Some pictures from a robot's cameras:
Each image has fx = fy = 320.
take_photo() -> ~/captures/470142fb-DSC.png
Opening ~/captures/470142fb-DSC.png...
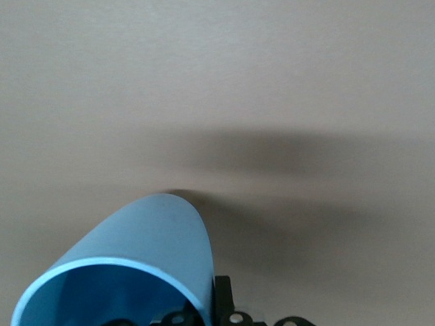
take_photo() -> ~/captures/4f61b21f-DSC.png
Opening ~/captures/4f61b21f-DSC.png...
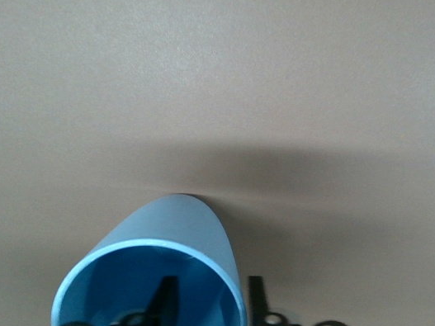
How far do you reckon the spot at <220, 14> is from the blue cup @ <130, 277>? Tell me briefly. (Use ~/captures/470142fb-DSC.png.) Roughly 17.5 centimetres in a straight line.
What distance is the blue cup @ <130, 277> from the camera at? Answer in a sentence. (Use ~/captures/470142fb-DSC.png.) The camera is 19.3 centimetres from the blue cup @ <130, 277>.
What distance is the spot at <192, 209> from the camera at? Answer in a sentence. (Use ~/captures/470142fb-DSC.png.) I'd say 23.5 centimetres.
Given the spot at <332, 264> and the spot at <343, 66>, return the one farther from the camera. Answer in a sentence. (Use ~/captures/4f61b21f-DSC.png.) The spot at <332, 264> is further away.
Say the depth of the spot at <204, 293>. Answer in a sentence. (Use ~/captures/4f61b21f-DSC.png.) I'd estimate 19.6 centimetres.
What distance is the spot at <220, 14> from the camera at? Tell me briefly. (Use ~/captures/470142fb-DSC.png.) 20.8 centimetres or so.
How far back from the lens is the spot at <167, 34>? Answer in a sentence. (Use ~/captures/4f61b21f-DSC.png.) I'd estimate 20.1 centimetres.
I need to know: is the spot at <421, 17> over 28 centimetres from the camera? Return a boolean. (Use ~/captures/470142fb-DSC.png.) False
